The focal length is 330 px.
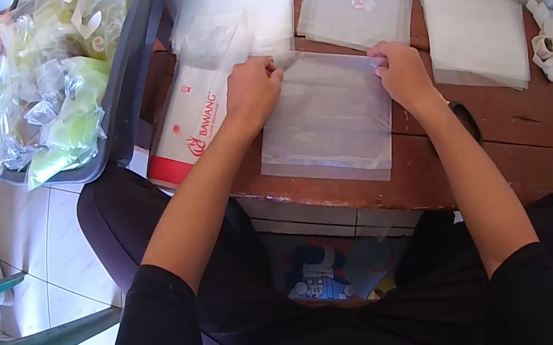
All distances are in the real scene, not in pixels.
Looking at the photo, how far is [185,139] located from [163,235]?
0.198 metres

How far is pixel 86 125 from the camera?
0.376m

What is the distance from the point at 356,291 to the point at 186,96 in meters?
0.573

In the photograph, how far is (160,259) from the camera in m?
0.341

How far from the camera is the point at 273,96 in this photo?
45.8cm

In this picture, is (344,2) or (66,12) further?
(344,2)

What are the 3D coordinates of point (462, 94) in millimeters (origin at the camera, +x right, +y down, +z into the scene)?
(311, -129, 484)

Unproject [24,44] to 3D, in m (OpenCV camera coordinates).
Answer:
(-0.405, -0.188, 0.382)

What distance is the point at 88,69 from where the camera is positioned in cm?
38.2

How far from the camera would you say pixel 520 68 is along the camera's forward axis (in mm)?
465

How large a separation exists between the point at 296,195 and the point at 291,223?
0.987 feet

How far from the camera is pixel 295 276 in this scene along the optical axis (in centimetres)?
77.5

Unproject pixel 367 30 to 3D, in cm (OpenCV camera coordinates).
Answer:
(15.1, -24.0, 51.1)

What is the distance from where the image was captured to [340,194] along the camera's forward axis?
496 mm

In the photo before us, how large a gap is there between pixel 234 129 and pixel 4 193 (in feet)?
3.268

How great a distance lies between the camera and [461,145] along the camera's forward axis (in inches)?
13.95

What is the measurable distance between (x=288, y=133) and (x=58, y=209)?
788mm

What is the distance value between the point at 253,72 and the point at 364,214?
47.9cm

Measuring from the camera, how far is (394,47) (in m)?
0.431
